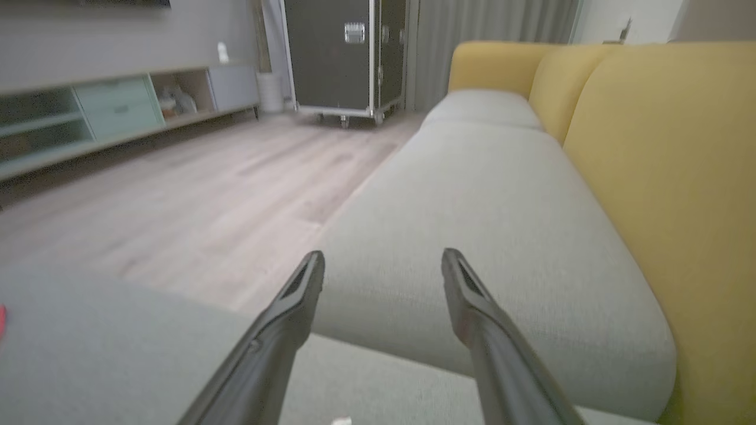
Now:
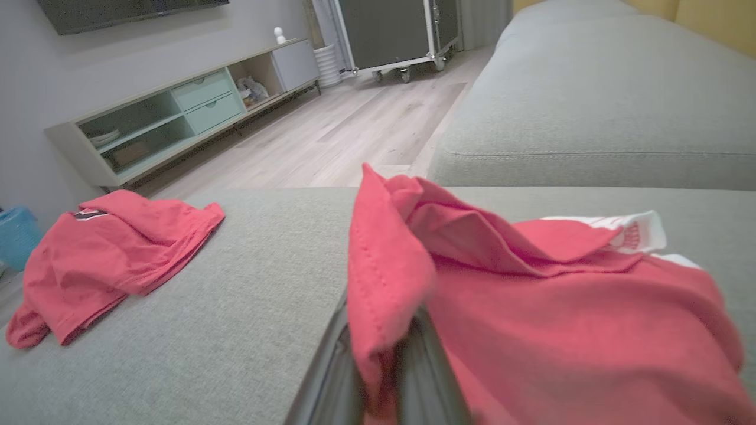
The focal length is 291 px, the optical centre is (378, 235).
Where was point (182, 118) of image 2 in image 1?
[80, 120]
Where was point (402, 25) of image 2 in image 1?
[347, 76]
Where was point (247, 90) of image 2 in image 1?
[172, 100]
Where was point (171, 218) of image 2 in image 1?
out of view
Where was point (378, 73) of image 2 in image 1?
[319, 113]
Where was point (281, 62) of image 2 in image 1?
[216, 81]
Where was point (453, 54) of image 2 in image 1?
[394, 111]
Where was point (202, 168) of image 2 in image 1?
[94, 178]
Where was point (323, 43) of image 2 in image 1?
[270, 70]
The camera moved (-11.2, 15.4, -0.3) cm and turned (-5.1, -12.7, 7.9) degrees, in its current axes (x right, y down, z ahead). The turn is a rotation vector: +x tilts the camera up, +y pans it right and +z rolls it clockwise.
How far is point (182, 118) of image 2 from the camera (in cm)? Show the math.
Match in image 1: (80, 120)
Lens distortion: too large to triangulate
Depth by eye ~ 177.1 cm
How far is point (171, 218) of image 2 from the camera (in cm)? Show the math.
Match in image 1: out of view, so can't triangulate
Depth by eye ~ 36.2 cm
